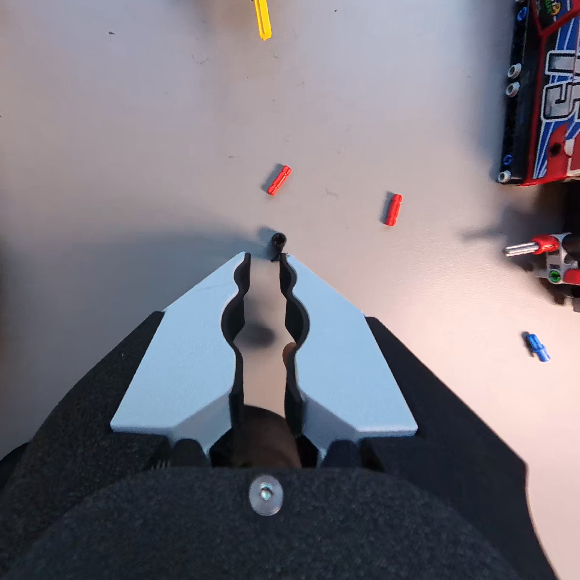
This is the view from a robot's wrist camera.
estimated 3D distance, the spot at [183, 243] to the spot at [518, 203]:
17.4 centimeters.
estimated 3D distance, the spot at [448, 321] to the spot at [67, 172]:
21.1 centimeters.
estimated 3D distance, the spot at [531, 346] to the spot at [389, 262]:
9.2 centimeters.
